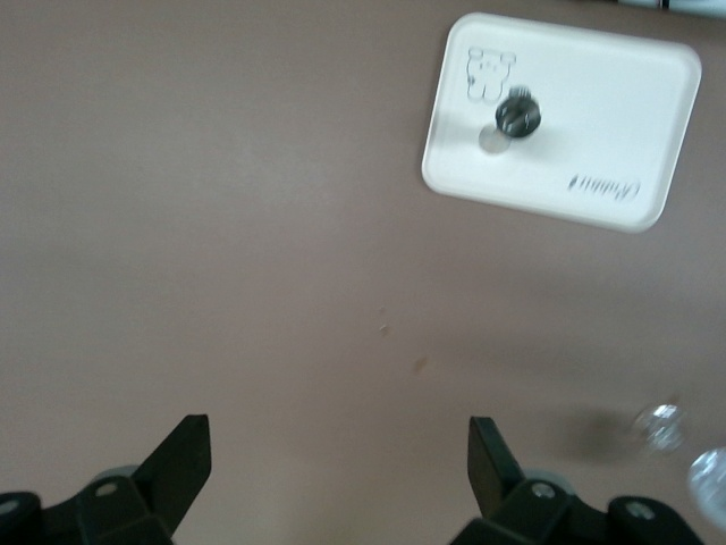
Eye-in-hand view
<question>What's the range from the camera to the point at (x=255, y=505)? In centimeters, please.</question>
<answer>Roughly 65.6cm.</answer>
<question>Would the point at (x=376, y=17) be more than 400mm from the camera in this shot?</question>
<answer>Yes.</answer>
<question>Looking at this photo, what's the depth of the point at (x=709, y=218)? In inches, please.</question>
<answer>Roughly 21.9in.</answer>
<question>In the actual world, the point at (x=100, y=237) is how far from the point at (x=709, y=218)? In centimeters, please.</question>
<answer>Roughly 82.0cm.</answer>
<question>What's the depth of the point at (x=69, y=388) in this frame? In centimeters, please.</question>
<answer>Roughly 65.7cm.</answer>
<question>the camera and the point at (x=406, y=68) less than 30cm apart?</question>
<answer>No.</answer>
